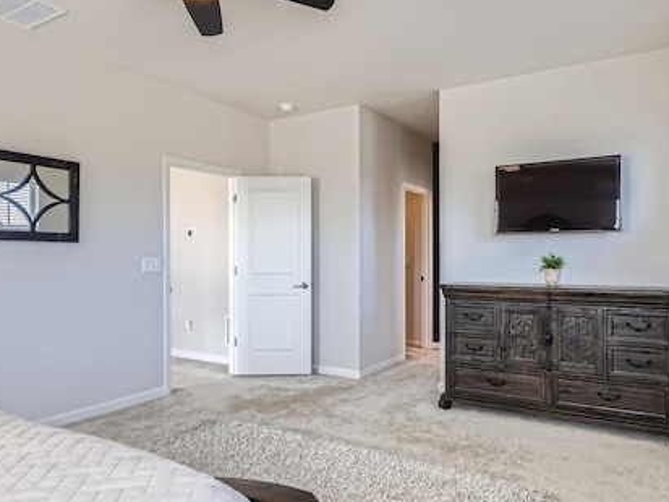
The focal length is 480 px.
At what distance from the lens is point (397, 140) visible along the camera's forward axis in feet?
17.6

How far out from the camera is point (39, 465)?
119 centimetres

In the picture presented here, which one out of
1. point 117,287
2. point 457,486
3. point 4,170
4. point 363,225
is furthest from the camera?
point 363,225

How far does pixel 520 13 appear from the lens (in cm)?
282

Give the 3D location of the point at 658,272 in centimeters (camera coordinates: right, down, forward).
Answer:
(229, 15, 318)

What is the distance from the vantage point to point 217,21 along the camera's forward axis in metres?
2.52

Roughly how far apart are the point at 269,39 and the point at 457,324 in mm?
2392

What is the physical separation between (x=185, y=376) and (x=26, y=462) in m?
3.96

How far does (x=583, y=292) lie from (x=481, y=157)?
148cm

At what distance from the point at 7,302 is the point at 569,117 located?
13.5ft

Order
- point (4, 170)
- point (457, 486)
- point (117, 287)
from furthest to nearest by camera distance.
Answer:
point (117, 287) → point (4, 170) → point (457, 486)

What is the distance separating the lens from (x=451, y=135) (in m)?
4.13

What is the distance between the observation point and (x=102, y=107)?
3.90m

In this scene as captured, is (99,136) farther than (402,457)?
Yes

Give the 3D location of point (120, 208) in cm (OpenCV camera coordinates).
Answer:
(-164, -33, 401)

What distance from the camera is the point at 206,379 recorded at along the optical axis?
15.9 ft

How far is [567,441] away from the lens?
2.86 m

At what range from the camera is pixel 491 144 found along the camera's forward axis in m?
3.92

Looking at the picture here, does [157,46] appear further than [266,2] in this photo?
Yes

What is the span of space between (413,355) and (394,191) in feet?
6.48

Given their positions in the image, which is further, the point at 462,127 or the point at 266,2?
the point at 462,127

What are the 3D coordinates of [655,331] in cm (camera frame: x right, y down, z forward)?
(200, 50, 279)

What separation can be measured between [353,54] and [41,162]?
88.6 inches
